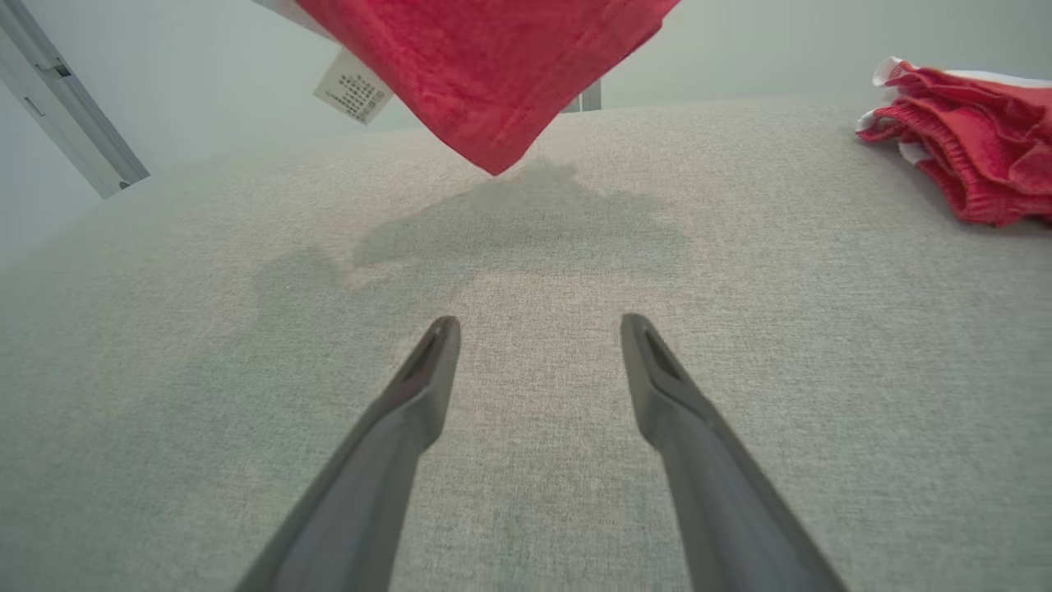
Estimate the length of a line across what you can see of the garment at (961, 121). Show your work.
Actual size ≈ 7.2 cm
Edge pixels: (949, 203), (969, 73)
Apparent size = sqrt((969 - 949)^2 + (203 - 73)^2) = 132 px
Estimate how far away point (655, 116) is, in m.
0.378
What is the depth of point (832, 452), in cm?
14.7
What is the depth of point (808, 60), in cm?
62.3
